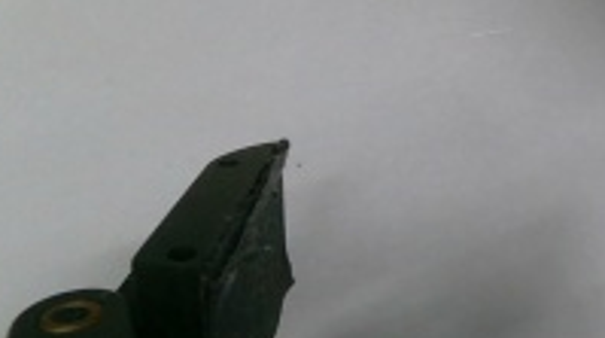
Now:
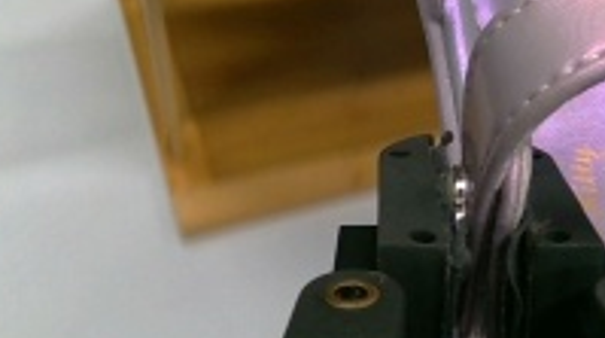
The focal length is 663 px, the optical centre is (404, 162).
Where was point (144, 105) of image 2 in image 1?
out of view
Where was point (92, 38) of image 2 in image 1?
out of view
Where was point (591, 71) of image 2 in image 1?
moved
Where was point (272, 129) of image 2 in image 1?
out of view
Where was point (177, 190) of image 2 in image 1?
out of view
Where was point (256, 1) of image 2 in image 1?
out of view
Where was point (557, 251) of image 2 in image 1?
on the gripper
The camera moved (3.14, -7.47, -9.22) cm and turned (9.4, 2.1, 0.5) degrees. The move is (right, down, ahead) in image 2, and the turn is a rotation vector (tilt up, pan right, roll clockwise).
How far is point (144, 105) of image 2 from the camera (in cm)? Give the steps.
Match in image 1: out of view, so can't triangulate
Depth by eye ≈ 33.0 cm
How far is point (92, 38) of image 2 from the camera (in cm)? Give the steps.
Match in image 1: out of view, so can't triangulate
Depth by eye ≈ 35.7 cm
